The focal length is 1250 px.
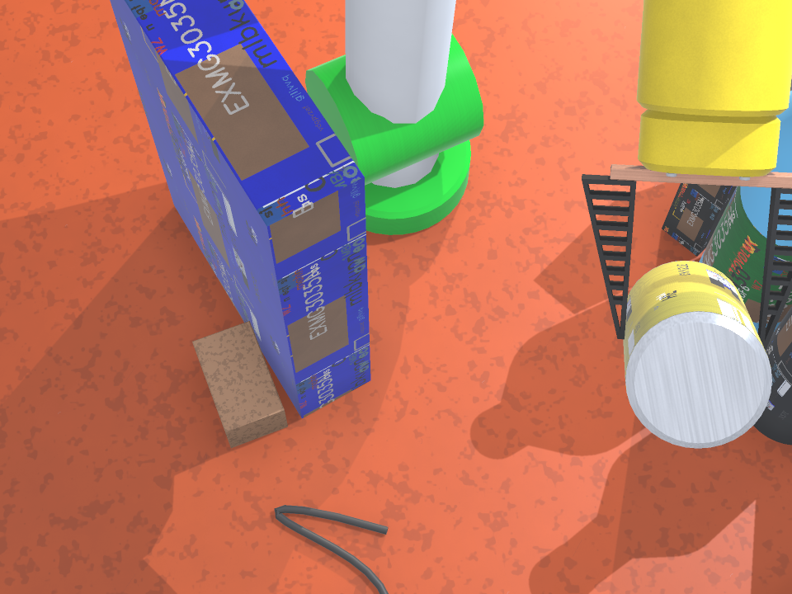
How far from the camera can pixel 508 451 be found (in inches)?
37.18

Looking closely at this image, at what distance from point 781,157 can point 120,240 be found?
522 millimetres

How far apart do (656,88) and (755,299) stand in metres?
0.375

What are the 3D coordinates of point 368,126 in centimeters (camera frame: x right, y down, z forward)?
(-2.0, -12.3, 90.6)

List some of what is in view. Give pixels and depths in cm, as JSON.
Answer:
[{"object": "box", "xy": [258, 186], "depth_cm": 68.5}]

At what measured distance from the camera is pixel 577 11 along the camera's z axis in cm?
111.9

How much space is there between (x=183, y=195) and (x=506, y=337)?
10.72 inches

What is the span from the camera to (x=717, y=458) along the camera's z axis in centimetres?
94.3

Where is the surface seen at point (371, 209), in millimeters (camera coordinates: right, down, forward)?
(-19, -69, 993)

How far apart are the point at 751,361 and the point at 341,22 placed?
25.34 inches

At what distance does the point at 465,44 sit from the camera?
110.3cm

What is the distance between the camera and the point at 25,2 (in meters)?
1.120

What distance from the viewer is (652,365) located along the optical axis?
1.891 feet

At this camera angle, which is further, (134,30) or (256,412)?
(256,412)

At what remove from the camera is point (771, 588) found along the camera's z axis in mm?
902

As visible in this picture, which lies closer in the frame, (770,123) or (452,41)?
(770,123)

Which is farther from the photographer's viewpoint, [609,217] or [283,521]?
[609,217]

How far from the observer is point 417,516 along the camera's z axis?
0.923m
